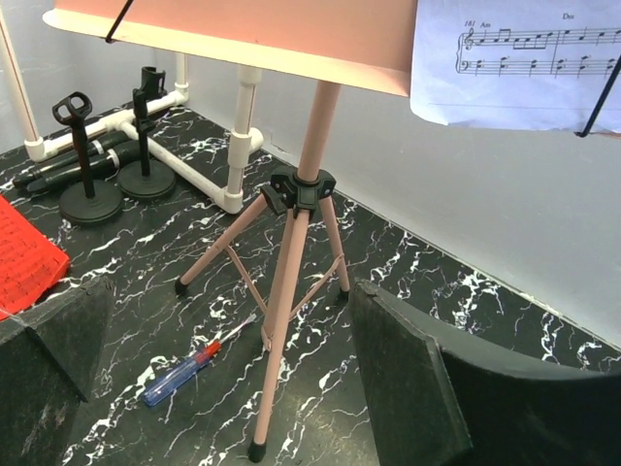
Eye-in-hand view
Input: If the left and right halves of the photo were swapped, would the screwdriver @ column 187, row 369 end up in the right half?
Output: Yes
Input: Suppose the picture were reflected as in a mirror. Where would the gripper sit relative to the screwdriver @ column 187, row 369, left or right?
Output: Left
